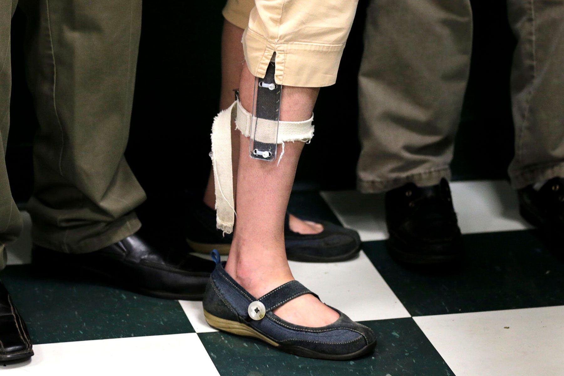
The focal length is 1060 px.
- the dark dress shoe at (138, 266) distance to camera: 1.6 m
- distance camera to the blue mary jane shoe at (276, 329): 1.4 m
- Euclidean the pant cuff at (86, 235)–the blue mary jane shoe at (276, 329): 0.3 m
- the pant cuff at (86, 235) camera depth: 1.6 m
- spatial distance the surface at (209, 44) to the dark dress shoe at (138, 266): 0.5 m
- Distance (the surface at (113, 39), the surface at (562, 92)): 0.7 m
